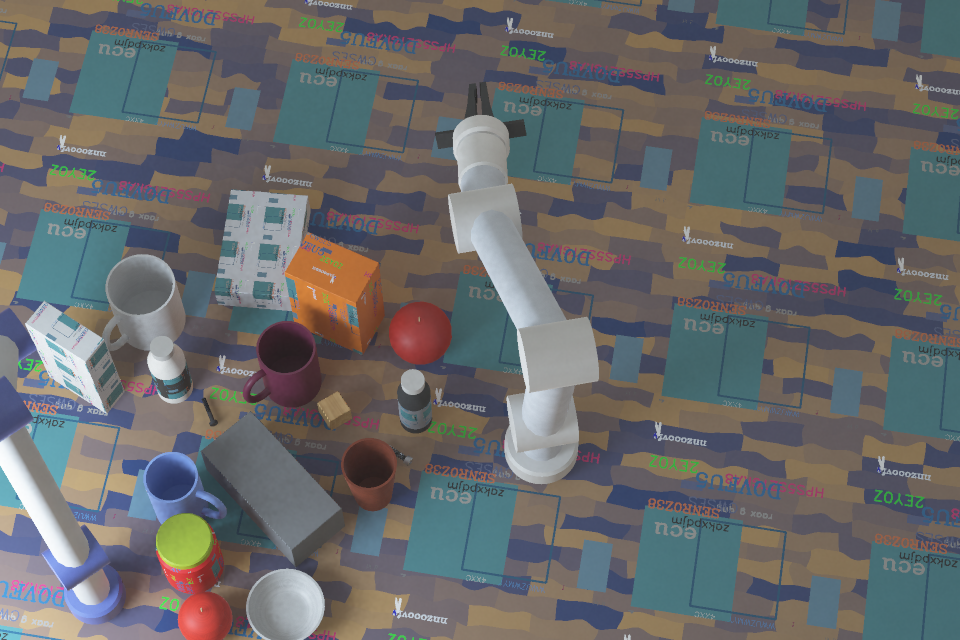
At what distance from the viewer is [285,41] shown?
3142 mm

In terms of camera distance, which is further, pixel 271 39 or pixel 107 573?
pixel 271 39

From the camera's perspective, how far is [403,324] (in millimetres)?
2872

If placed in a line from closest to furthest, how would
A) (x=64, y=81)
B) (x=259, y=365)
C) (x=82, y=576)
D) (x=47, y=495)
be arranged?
(x=47, y=495) < (x=82, y=576) < (x=259, y=365) < (x=64, y=81)

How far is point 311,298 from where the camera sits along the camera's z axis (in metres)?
2.84

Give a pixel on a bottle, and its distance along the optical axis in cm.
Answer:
(169, 370), 281.8 cm

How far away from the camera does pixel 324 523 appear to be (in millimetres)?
2765

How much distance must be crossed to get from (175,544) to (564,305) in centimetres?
62.6

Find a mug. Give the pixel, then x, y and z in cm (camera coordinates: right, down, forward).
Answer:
[178, 488], at (-39.1, 21.9, 285.1)

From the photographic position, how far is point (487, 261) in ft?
8.51

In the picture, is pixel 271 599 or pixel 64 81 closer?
pixel 271 599

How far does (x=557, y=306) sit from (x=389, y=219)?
574 mm

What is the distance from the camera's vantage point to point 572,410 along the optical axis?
2.74m

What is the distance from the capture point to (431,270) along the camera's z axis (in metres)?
2.99

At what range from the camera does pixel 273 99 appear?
122.11 inches

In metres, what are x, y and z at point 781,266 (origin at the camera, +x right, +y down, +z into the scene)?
(0.410, -0.073, 2.985)

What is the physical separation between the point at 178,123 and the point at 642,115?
0.65 meters

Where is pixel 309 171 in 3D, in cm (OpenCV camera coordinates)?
(-23.7, -20.6, 305.2)

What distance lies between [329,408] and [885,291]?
2.515ft
